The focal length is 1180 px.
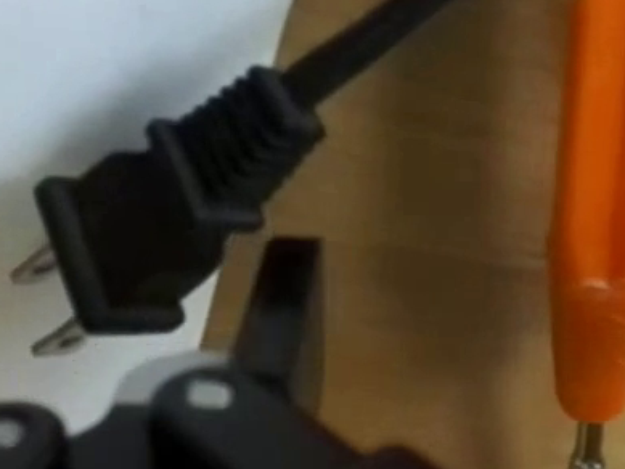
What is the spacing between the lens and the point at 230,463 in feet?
0.350

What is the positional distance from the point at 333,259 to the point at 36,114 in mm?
53

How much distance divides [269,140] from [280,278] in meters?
0.023

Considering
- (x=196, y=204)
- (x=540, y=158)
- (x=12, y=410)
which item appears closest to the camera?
(x=12, y=410)

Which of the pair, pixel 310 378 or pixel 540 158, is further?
pixel 540 158

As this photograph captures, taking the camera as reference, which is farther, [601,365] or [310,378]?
[601,365]

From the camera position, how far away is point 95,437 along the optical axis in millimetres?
120

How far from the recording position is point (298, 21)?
17.5 centimetres

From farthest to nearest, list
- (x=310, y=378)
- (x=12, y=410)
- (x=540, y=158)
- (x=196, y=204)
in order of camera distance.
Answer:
1. (x=540, y=158)
2. (x=196, y=204)
3. (x=310, y=378)
4. (x=12, y=410)

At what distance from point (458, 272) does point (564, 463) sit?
0.048m

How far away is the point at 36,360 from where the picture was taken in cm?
20.0

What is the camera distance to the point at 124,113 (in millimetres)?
175

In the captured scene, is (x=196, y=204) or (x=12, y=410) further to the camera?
(x=196, y=204)

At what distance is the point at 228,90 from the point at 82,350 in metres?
0.060

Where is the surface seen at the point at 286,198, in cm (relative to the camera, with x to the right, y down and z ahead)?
(-0.4, -0.6, 19.1)

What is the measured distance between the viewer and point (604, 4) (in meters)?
0.148

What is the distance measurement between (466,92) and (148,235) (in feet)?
0.175

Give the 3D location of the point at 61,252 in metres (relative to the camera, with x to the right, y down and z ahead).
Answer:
(-0.035, 0.002, 0.172)

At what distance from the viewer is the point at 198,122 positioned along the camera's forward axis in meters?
0.162

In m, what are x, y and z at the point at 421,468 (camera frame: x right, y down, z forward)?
(0.009, 0.019, 0.097)

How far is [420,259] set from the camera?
0.645ft

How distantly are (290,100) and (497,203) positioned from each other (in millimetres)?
48

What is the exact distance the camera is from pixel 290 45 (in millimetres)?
177
